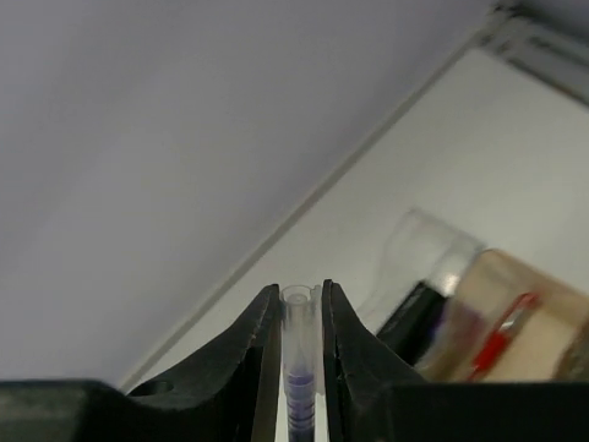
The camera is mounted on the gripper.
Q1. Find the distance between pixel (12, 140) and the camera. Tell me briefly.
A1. Relative to the camera, pixel (12, 140) sits at a depth of 46.5 centimetres.

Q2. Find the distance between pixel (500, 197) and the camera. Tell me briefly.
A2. Relative to the camera, pixel (500, 197) sits at a depth of 40.5 centimetres.

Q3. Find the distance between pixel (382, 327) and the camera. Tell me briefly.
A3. Relative to the camera, pixel (382, 327) sits at a depth of 39.9 centimetres.

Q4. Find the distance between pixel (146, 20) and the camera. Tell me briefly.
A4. Relative to the camera, pixel (146, 20) sits at a depth of 43.7 centimetres.

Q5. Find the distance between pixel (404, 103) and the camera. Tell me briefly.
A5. Relative to the camera, pixel (404, 103) sits at a depth of 55.3 centimetres.

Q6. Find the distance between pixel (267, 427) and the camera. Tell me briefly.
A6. Relative to the camera, pixel (267, 427) sits at a depth of 10.1 centimetres.

